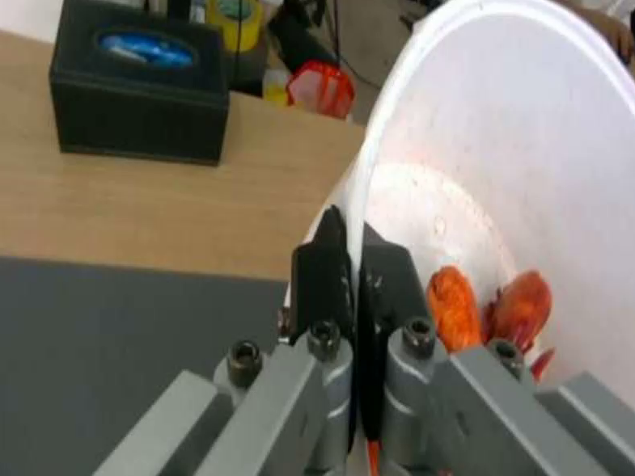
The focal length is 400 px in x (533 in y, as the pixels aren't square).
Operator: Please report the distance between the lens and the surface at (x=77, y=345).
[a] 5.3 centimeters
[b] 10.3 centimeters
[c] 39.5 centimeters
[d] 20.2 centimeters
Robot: [c] 39.5 centimeters
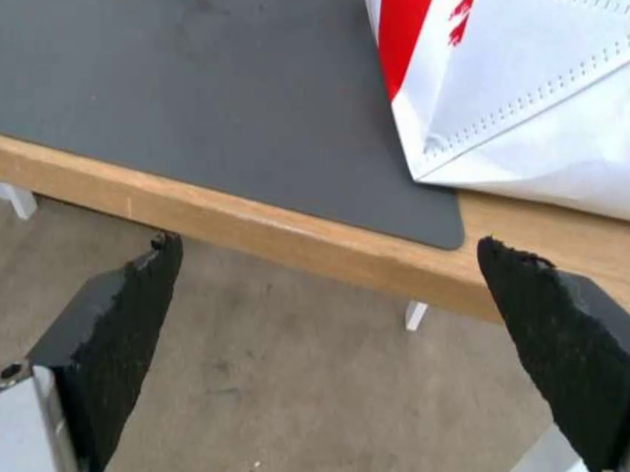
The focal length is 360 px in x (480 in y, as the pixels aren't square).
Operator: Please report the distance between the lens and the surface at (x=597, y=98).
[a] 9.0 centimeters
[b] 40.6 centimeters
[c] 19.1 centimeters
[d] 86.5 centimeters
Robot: [c] 19.1 centimeters
